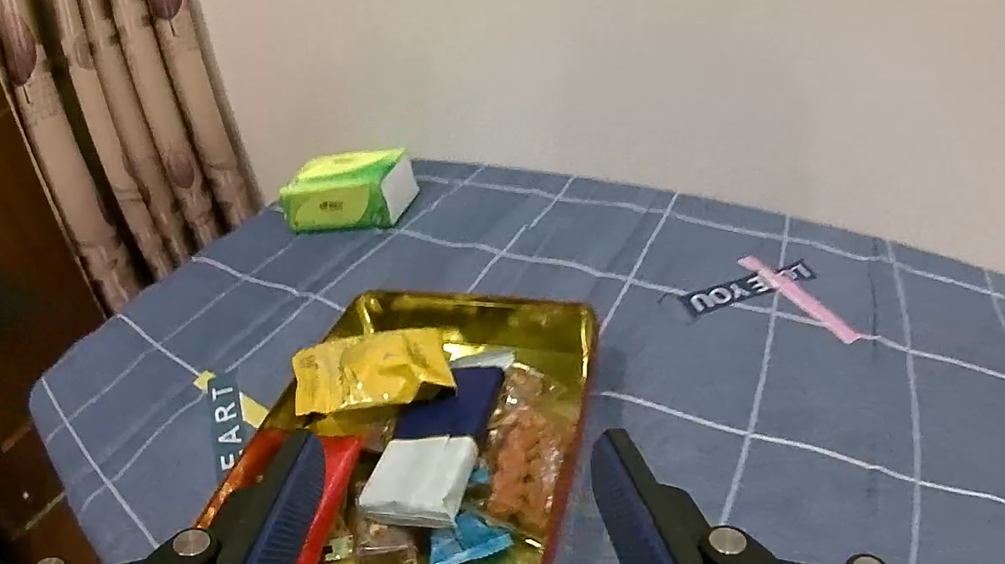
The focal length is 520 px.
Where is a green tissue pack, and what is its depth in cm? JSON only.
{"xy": [349, 194], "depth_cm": 54.6}
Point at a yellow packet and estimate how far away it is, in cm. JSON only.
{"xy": [373, 375], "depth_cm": 28.9}
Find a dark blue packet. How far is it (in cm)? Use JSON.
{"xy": [459, 405], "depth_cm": 28.6}
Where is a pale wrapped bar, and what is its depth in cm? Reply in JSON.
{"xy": [422, 481], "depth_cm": 24.7}
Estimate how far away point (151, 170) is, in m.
0.857
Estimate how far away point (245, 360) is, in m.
0.413
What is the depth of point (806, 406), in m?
0.281
